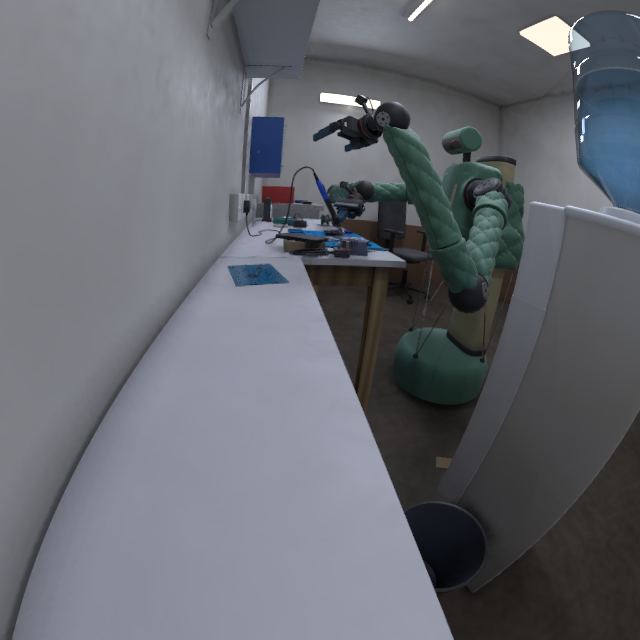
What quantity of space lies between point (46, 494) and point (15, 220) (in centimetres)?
15.2

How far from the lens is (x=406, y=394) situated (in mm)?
1477

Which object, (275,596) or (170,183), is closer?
(275,596)

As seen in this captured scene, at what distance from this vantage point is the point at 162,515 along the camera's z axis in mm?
123

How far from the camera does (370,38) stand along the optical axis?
1822 millimetres

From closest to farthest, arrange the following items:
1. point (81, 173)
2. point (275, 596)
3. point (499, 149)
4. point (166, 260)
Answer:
point (275, 596), point (81, 173), point (166, 260), point (499, 149)

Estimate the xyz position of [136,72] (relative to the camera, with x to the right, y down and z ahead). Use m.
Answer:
(-0.169, -0.227, 0.174)

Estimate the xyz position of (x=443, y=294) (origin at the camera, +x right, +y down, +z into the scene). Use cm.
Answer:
(139.1, -28.7, 320.5)

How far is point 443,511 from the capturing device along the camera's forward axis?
0.599 meters

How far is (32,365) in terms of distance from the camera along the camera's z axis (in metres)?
0.112

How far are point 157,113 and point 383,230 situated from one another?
2616mm

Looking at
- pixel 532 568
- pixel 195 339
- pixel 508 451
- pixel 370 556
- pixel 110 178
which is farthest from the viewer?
pixel 532 568

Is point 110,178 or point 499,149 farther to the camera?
point 499,149

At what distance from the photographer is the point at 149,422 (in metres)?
0.188

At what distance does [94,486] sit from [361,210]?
1.111 m

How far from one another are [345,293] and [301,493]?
2.840 metres

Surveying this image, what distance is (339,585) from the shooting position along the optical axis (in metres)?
0.100

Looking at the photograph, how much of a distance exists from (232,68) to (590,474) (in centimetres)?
119.2

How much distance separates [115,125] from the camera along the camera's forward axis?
0.172 meters

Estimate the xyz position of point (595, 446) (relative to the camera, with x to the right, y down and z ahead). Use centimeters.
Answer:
(45.4, 20.8, 31.9)

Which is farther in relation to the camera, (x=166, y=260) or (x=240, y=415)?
(x=166, y=260)

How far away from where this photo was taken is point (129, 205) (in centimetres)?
22.9

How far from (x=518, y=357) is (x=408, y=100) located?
333.7 centimetres
